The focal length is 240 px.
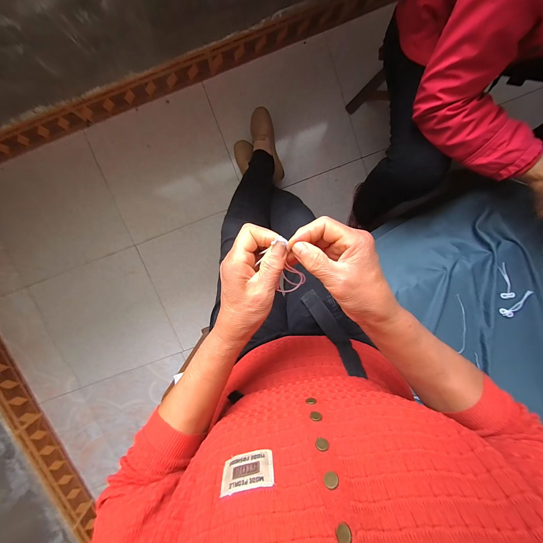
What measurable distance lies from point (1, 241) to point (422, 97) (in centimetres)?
167.6

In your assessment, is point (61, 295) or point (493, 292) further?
point (61, 295)

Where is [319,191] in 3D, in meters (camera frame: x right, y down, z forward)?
(0.203, -0.338, 1.000)

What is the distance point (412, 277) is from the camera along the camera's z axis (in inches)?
23.63

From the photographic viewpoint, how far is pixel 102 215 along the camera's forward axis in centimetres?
105.2

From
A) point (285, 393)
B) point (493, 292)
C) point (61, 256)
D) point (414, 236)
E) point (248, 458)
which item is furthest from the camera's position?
point (61, 256)

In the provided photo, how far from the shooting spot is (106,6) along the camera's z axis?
1.972 feet

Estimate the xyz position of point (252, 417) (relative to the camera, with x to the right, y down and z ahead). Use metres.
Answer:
(-0.022, 0.169, 0.275)

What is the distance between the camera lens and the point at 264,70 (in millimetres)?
929

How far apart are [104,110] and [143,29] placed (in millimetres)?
402

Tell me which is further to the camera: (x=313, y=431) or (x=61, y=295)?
(x=61, y=295)

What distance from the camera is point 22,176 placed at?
1.05 m

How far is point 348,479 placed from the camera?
197mm

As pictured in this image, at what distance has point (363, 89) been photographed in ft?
3.10

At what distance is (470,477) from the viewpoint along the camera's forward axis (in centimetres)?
19.6

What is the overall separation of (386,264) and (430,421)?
486mm

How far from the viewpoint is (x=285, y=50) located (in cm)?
93.1

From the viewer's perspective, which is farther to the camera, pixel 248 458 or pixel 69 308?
pixel 69 308

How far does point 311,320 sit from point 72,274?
116.3cm

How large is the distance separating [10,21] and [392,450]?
44.44 inches

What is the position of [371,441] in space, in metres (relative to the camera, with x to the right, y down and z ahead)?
(0.094, 0.160, 0.225)

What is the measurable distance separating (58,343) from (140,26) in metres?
1.34

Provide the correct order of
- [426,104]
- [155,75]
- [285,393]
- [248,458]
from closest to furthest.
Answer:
[248,458]
[285,393]
[426,104]
[155,75]
